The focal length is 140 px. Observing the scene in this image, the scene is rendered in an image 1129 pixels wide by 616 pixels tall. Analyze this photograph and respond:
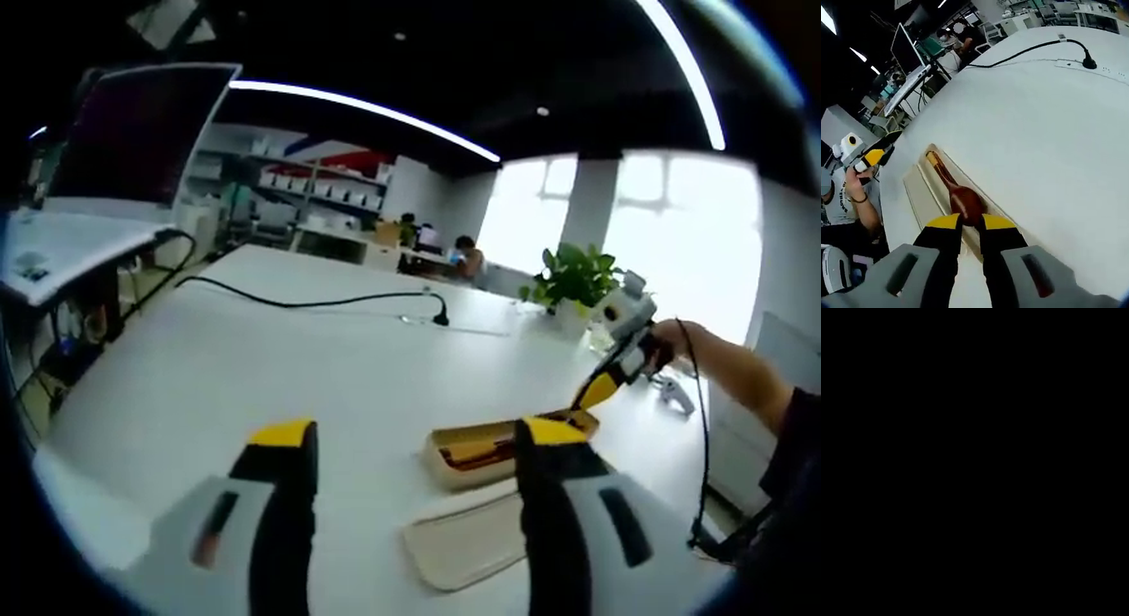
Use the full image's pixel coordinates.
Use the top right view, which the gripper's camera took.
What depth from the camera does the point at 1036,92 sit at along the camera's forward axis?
218 millimetres

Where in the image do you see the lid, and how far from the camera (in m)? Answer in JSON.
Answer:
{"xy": [918, 192], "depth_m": 0.244}

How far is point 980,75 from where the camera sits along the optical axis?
1.275 feet

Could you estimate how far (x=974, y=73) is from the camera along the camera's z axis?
434 mm

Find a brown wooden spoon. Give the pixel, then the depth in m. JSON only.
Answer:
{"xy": [960, 192], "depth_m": 0.158}

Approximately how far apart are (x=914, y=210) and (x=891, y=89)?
4120 mm

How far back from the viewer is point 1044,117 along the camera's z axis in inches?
7.15

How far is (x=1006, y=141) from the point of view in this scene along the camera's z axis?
19.8cm

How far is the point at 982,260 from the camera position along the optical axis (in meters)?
0.122

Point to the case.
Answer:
(974,187)

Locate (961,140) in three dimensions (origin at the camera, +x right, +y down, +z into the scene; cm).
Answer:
(-2.5, -2.5, 25.5)

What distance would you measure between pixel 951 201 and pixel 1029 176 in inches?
3.99

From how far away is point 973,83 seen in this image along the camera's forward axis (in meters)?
0.383

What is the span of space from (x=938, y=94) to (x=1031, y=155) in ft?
1.543

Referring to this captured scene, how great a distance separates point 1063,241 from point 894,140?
1.219 feet

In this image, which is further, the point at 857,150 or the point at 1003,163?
the point at 857,150

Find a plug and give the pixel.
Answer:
(1088, 63)

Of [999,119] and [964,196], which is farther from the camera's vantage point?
[999,119]

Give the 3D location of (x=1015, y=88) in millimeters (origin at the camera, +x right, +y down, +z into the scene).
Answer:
(88, -140, 257)

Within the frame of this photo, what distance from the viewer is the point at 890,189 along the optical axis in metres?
0.325

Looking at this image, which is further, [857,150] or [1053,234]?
[857,150]
